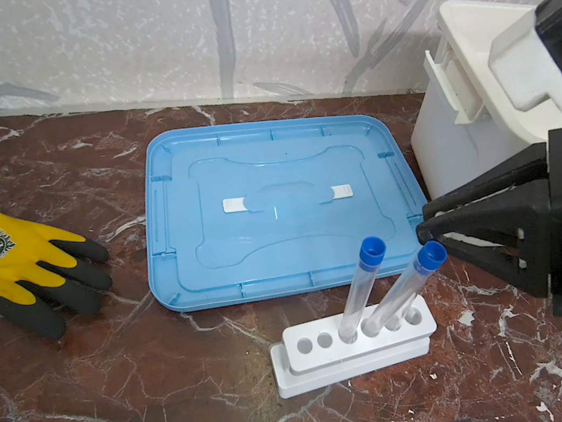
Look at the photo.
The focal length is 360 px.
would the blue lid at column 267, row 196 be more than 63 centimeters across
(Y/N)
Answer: N
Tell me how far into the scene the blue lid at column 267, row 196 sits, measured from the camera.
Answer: 45.2 centimeters
